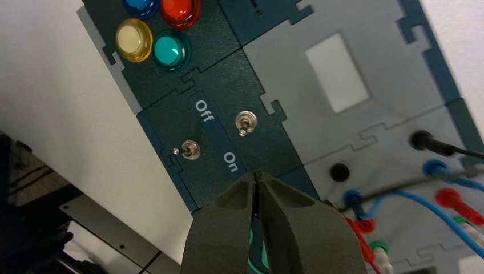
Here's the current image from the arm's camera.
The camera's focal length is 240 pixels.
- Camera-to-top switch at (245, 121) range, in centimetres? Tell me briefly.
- The camera is 18.8 centimeters from the top switch at (245, 121).
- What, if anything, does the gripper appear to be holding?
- Nothing visible
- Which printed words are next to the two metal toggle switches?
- "Off" and "On"
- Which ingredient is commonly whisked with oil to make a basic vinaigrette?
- Vinegar
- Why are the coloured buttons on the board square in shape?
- The coloured buttons are round, not square.
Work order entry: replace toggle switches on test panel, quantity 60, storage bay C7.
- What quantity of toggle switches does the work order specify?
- 60 toggle switches
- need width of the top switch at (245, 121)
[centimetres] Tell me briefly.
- Somewhere near 1.7 centimeters.
